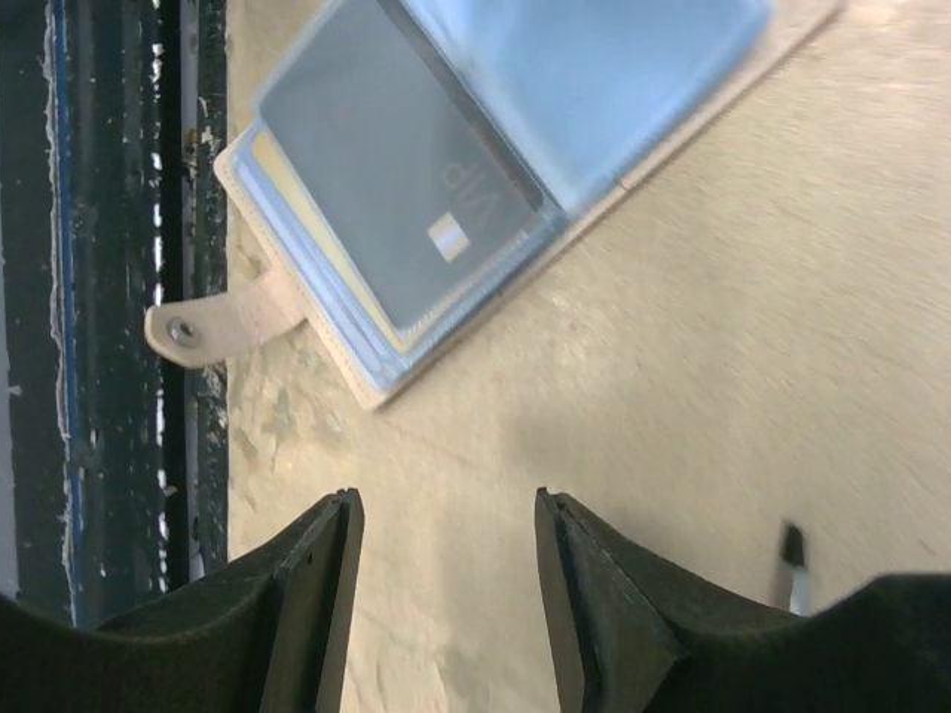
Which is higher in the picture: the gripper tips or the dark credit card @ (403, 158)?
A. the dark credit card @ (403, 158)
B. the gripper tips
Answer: A
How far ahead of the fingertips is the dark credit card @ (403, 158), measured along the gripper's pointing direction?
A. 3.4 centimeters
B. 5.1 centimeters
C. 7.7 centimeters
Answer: C
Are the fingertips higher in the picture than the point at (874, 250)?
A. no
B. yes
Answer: A
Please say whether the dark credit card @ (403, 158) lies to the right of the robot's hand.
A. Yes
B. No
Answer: B
